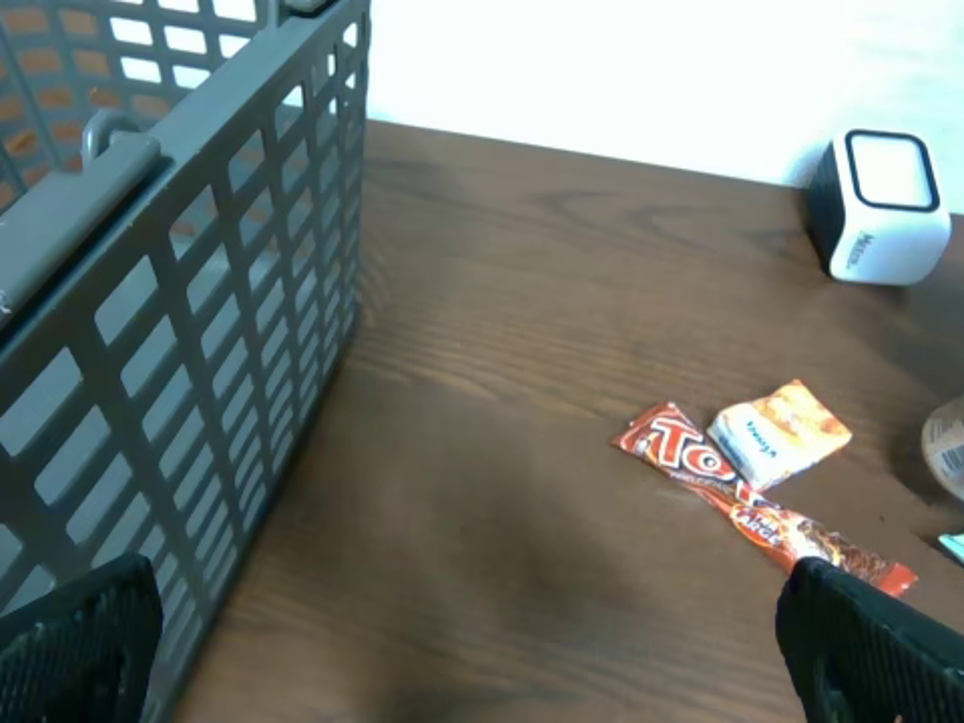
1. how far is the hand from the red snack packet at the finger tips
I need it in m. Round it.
0.34
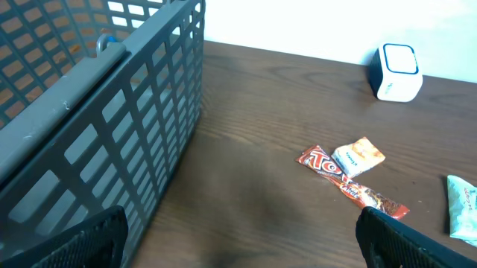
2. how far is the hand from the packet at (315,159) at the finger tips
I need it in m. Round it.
0.34
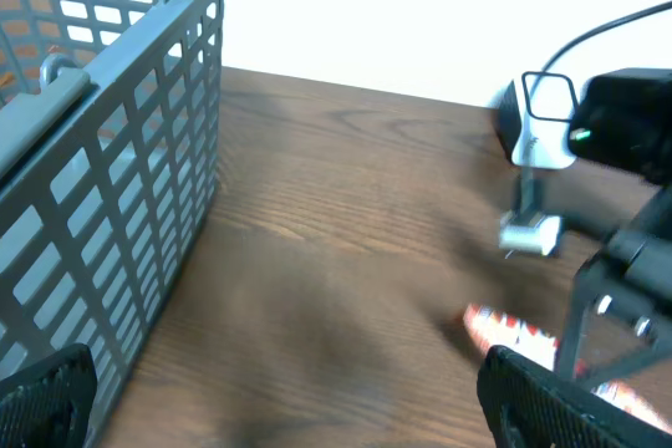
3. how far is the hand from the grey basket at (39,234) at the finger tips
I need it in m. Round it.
0.12
